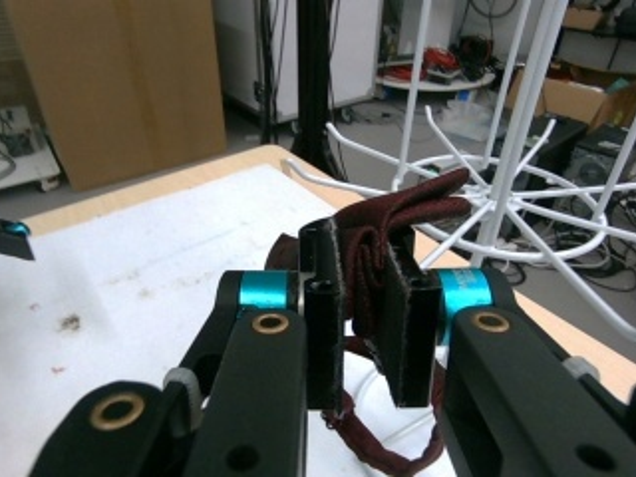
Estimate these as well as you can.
What's the distance to the spot at (352, 158) from the camera position?
Approximately 7.4 ft.
Tell me how far into the scene the spot at (430, 156) sits, measured from the camera.
About 7.5 ft.
At what distance from the camera does the spot at (629, 22) appear?
About 7.8 ft from the camera.
